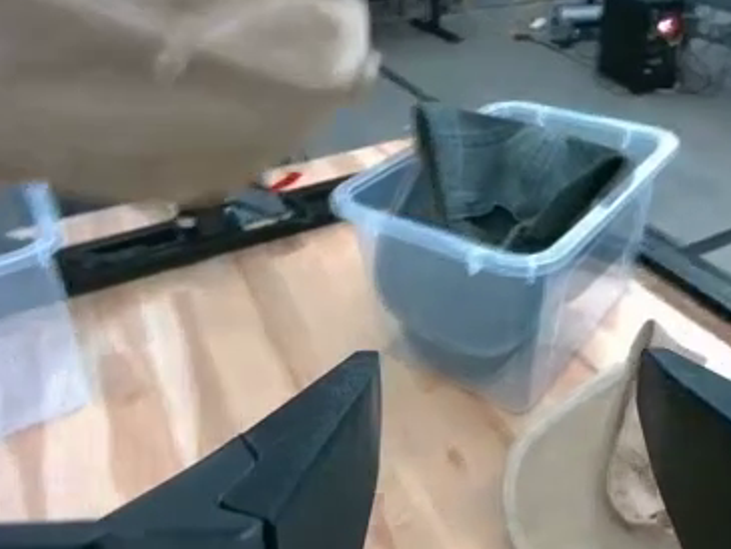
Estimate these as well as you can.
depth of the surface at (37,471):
500 millimeters
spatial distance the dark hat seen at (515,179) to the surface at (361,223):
154 millimeters
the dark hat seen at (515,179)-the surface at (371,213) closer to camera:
the surface at (371,213)
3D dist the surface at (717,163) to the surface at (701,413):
3058 millimeters
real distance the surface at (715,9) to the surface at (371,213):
3555 millimeters
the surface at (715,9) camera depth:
3179 millimeters
